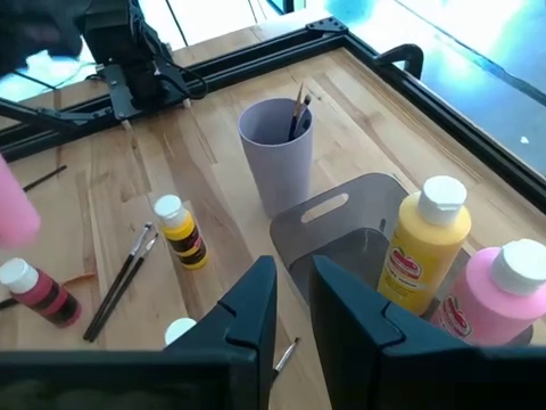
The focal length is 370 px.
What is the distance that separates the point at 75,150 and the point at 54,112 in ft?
0.22

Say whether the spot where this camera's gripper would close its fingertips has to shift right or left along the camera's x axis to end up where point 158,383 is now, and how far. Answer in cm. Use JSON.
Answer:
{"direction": "left", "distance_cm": 1.8}

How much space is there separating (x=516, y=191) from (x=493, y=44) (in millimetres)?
2139

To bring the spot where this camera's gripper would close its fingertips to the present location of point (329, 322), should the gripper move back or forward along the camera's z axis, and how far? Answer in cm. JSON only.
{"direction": "back", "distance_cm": 2.7}

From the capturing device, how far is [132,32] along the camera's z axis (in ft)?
1.68

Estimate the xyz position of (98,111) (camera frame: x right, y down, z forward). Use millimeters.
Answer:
(-285, -153, 589)

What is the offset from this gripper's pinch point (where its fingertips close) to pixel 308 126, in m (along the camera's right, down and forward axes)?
(0.027, -0.093, 0.247)

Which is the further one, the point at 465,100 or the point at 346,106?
the point at 465,100

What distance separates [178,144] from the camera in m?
0.56

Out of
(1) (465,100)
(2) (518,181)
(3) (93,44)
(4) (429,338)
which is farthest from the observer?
(1) (465,100)

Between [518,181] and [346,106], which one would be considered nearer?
[518,181]

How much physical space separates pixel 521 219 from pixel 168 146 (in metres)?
0.47

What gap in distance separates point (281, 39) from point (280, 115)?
14.29 inches

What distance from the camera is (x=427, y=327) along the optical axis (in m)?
0.06

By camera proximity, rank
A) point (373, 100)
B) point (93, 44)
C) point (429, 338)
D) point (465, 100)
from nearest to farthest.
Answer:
point (429, 338)
point (93, 44)
point (373, 100)
point (465, 100)

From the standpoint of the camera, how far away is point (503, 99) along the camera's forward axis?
1.83 m

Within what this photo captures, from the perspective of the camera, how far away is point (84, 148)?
0.57m

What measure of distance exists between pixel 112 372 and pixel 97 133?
2.082 feet

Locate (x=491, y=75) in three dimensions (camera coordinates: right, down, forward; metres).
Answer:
(1.150, -0.680, 1.960)

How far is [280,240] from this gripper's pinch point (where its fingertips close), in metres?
0.26

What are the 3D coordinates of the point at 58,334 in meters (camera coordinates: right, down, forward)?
(-0.229, 0.138, 0.383)

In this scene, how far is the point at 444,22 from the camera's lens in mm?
2335

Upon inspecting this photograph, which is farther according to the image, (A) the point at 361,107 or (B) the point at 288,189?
(A) the point at 361,107

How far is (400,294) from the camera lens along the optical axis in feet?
1.04

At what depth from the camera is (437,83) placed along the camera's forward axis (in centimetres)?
196.2

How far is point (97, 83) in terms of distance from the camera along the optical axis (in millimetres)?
676

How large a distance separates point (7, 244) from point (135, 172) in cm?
20.3
